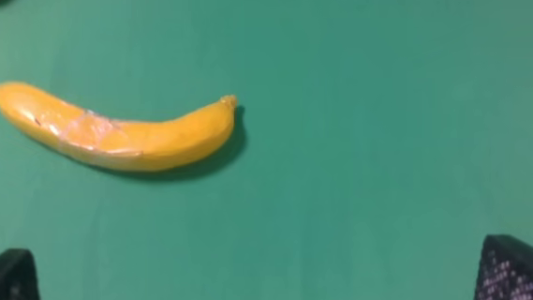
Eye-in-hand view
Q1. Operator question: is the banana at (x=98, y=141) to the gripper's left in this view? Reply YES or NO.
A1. YES

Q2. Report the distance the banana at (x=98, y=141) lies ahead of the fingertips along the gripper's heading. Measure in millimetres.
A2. 264 mm

